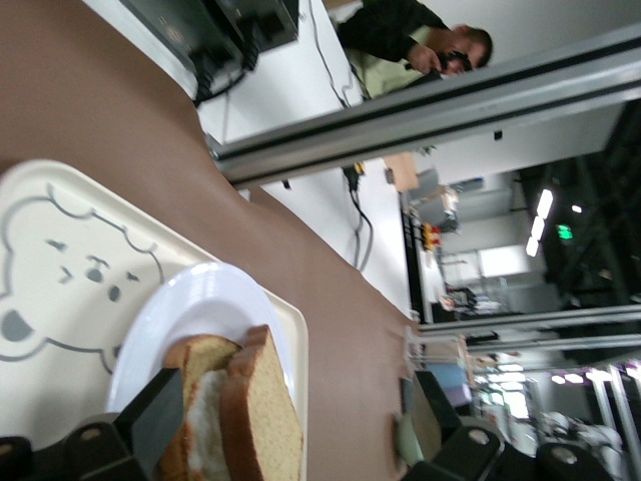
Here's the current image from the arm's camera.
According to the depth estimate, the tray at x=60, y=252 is 9 inches from the camera.
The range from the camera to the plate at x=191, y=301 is 11 inches.
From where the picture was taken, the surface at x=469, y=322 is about 55 inches away.
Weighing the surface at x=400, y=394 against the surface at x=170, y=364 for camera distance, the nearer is the surface at x=170, y=364.
